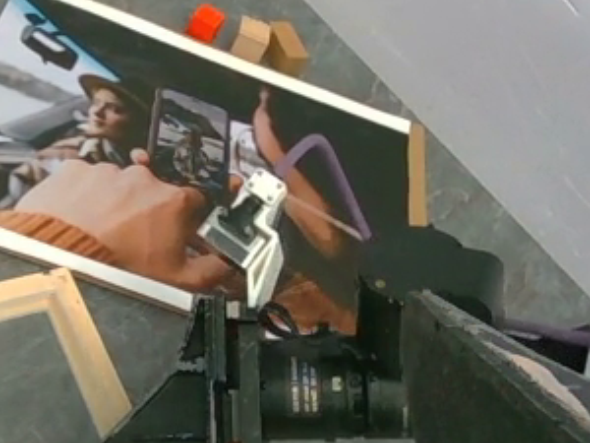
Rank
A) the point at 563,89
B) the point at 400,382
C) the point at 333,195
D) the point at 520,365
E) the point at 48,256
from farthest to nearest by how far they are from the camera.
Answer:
the point at 563,89
the point at 333,195
the point at 48,256
the point at 400,382
the point at 520,365

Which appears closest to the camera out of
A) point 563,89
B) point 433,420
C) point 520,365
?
point 520,365

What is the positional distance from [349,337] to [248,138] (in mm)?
311

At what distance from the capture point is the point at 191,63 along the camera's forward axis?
0.77 metres

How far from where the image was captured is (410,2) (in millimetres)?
884

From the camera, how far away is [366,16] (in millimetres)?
926

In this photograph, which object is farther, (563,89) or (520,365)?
(563,89)

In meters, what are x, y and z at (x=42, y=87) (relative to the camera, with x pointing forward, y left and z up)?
(0.676, 0.208, 0.110)

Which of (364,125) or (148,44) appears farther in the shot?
(364,125)

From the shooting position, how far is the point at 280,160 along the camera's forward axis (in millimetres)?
748

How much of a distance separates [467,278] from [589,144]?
448mm

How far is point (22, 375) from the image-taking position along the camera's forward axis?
529 millimetres

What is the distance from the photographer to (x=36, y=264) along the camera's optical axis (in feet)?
1.91

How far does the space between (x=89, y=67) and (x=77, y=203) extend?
0.15 m

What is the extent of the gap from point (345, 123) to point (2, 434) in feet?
1.46

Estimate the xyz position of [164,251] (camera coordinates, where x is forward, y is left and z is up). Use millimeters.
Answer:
(634, 100, -22)

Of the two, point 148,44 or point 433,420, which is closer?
point 433,420

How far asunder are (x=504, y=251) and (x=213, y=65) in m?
0.31

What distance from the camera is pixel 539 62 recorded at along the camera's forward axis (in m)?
0.82

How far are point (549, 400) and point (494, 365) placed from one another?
0.51 inches

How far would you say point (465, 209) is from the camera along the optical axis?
82.3cm

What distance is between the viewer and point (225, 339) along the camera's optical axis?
46.1cm

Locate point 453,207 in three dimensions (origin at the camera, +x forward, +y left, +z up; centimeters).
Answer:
(81.8, -14.2, 1.3)
